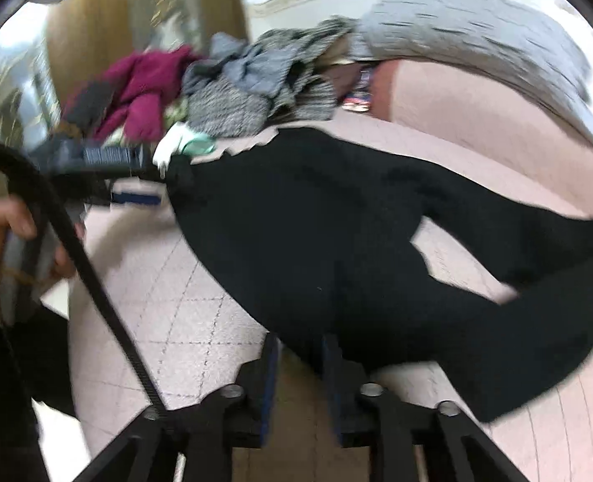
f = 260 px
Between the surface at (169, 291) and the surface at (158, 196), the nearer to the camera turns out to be the surface at (169, 291).
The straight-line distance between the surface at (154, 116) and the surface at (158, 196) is 29.5 centimeters.
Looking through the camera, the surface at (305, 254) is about 18.3 centimeters away.
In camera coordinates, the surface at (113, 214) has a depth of 31.4 centimeters.
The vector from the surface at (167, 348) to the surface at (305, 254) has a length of 11.6 centimeters.
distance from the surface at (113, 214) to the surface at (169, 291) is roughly 23.2 centimeters
